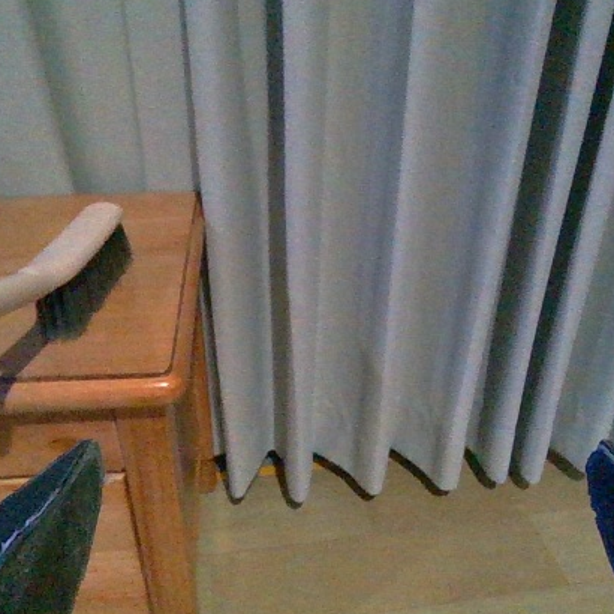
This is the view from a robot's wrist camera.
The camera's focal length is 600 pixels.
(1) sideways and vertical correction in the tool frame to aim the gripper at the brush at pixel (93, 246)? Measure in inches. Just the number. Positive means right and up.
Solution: -6.5, -4.3
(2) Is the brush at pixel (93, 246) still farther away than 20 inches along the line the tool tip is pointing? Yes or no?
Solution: no
